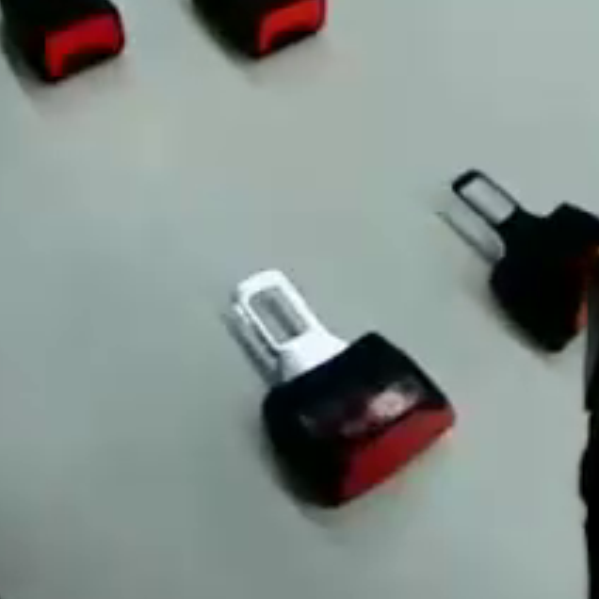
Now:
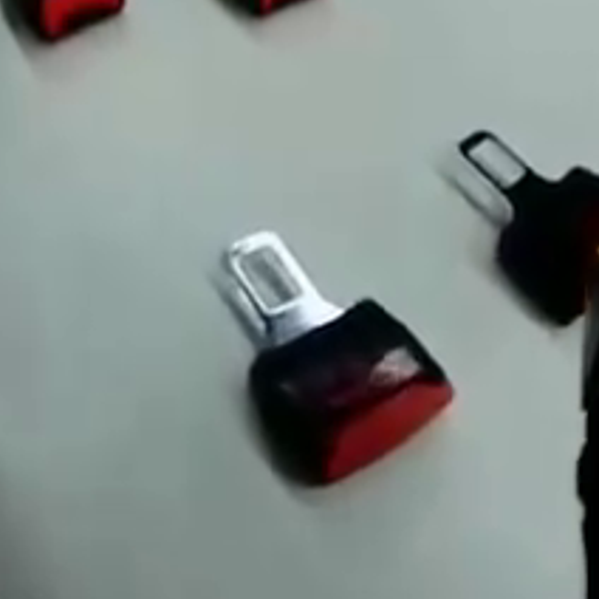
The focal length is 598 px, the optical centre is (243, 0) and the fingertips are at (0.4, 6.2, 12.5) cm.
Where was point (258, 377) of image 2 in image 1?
[270, 410]
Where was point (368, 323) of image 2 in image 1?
[374, 355]
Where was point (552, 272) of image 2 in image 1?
[543, 303]
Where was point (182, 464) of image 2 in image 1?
[194, 492]
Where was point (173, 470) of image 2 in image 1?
[186, 498]
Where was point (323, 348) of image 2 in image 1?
[331, 380]
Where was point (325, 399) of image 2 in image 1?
[335, 428]
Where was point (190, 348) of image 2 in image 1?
[201, 384]
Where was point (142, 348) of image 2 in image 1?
[155, 384]
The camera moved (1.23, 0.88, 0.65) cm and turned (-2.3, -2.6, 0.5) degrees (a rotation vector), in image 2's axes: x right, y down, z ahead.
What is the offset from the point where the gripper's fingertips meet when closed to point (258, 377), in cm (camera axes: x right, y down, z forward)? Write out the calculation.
Match in image 1: (270, 410)
Lens distortion: too large to triangulate
Depth ≈ 14.9 cm
Right of the camera ≈ 0.4 cm
Down from the camera ≈ 11.0 cm
Offset = (right, down, depth) − fingertips = (0.4, 11.0, 14.9) − (0.4, 6.2, 12.5) = (0.0, 4.8, 2.4) cm
Between the fingers? no
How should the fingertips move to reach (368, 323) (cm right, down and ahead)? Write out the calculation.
Match in image 1: (374, 355)
Lens distortion: too large to triangulate
Depth ≈ 15.5 cm
Right of the camera ≈ 3.7 cm
Down from the camera ≈ 9.5 cm
Offset = (right, down, depth) − fingertips = (3.7, 9.5, 15.5) − (0.4, 6.2, 12.5) = (3.3, 3.3, 3.0) cm
Between the fingers? no
